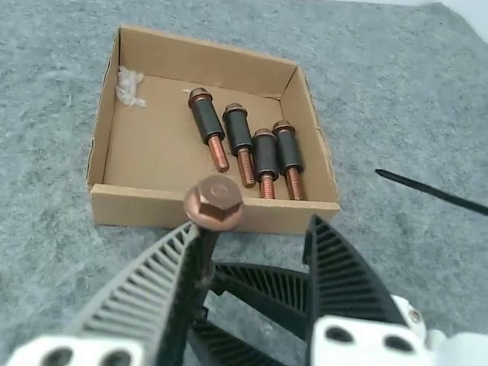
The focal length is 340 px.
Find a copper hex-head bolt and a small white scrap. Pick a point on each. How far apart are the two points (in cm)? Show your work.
Copper hex-head bolt: pixel (212, 135), depth ≈ 26.6 cm
Small white scrap: pixel (127, 81), depth ≈ 27.1 cm
Offset in the image plane ≈ 7.9 cm
Depth offset = 27.1 − 26.6 = 0.5 cm
Straight-line distance = √(offset in the image plane² + depth offset²) = √(7.9² + 0.5²) = 7.9 cm
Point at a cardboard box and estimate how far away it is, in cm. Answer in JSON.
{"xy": [149, 155], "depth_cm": 25.1}
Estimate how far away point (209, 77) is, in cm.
30.7
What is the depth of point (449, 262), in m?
0.272
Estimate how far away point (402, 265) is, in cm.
25.8
